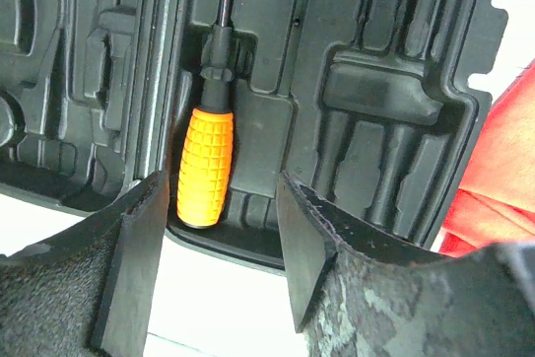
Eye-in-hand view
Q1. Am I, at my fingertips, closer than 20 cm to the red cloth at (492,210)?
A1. Yes

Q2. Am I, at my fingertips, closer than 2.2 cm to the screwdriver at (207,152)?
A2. No

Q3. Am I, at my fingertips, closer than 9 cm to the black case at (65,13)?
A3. No

